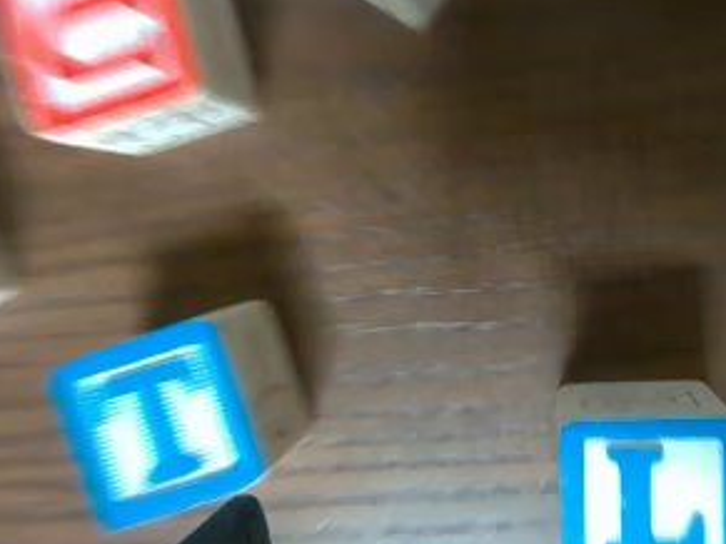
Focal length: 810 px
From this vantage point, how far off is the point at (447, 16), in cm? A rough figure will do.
16 centimetres

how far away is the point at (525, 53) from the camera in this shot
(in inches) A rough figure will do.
6 inches

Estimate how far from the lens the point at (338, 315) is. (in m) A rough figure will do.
0.17 metres

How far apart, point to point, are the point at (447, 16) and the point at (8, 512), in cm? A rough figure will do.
14 centimetres

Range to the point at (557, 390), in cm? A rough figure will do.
16 centimetres

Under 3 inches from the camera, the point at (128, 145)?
no

